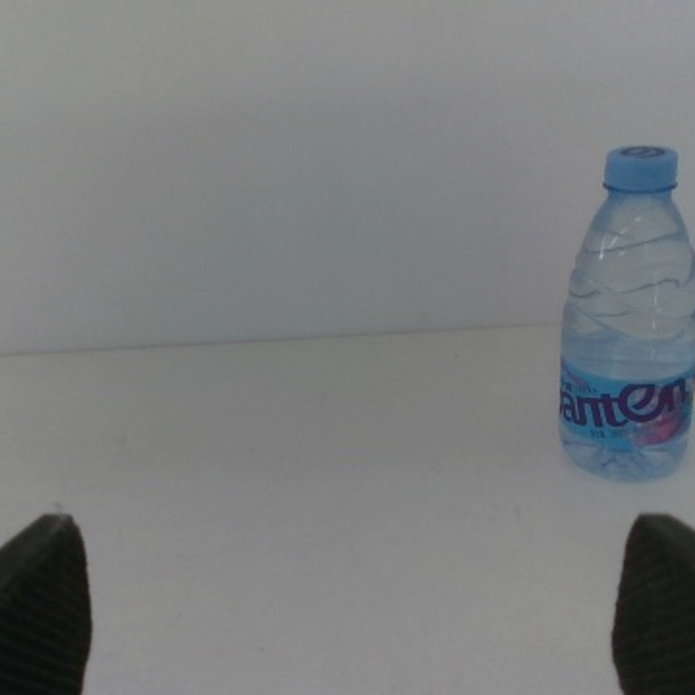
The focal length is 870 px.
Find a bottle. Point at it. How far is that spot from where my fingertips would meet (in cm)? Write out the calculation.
Where the fingertips would meet: at (348, 587), depth ≈ 11.9 cm
Bottle: at (636, 302), depth ≈ 41.5 cm
Ahead = object depth - fingertip depth = 41.5 - 11.9 = 29.6 cm
Right of the fingertips ≈ 15.5 cm
Down from the fingertips ≈ -5.6 cm
Distance = √(ahead² + right² + down²) = √(29.6² + 15.5² + (-5.6)²) = 33.9 cm
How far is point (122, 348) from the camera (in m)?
0.658
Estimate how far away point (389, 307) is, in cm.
62.9
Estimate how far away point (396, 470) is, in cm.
47.8
